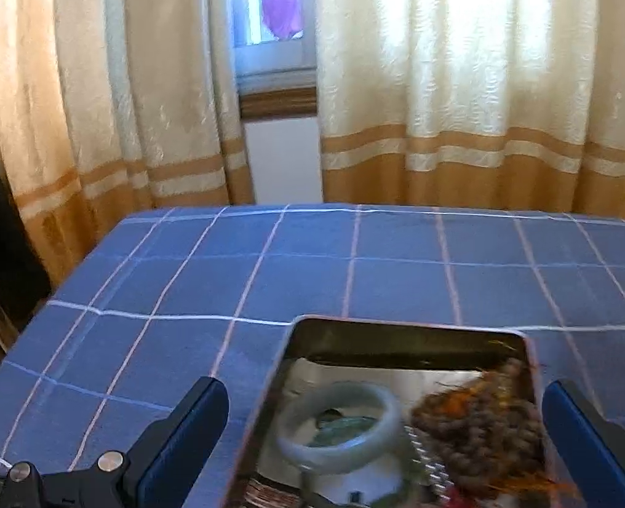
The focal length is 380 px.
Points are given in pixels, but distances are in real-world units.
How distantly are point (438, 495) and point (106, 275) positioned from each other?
0.39 m

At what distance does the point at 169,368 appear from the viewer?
26.5 centimetres

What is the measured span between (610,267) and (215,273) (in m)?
0.40

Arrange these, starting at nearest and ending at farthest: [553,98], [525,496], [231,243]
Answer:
[525,496] < [231,243] < [553,98]

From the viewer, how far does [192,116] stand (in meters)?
0.65

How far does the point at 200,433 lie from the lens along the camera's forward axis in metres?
0.09

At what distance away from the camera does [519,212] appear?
0.41m

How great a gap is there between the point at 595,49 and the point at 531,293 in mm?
576

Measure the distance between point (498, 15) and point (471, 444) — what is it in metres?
0.68

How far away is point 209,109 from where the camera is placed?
66.0 cm

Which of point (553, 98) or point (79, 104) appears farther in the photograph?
point (79, 104)

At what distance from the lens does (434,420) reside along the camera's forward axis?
19.1 centimetres

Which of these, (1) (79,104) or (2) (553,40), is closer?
(2) (553,40)

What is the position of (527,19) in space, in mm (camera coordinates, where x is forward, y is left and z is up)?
(541, -387, 466)

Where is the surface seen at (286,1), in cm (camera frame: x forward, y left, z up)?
(108.6, 13.0, 85.8)

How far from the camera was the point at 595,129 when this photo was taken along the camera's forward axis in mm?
604

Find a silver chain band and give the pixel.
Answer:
(430, 463)

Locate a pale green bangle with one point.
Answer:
(340, 423)

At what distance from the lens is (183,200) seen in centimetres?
73.7
